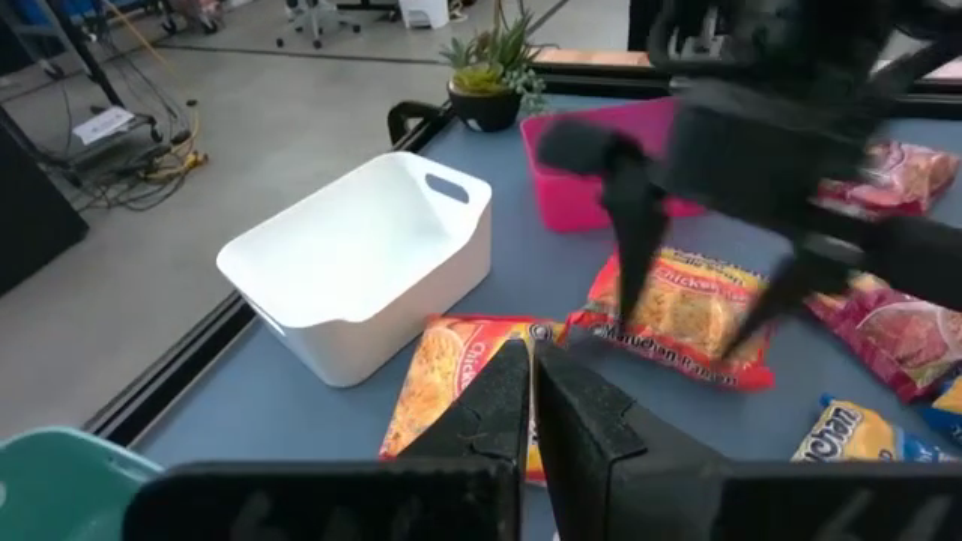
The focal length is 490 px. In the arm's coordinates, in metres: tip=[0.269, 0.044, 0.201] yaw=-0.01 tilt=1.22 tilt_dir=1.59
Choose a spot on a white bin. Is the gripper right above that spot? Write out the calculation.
White bin: at (361, 263)
Going straight down, the gripper lands: below the image
Error right in the image ≈ -0.145 m
Error up in the image ≈ 0.288 m
Image right, in the arm's axes = (cos(yaw), sin(yaw)) = (cos(-0.01), sin(-0.01)) = (1.000, -0.010)
Image up, in the arm's axes = (-sin(yaw), cos(yaw)) = (0.010, 1.000)
Move = error right × image right + error up × image up = -0.145 × (1.000, -0.010) + 0.288 × (0.010, 1.000) = (-0.142, 0.289) m
Target = tip + move = (0.269, 0.044) + (-0.142, 0.289) = (0.127, 0.333) m
Length of the move = √((-0.142)² + 0.289²) = 0.322 m
Lined up (within 0.02 m)? 0.322 ≥ 0.02, so no
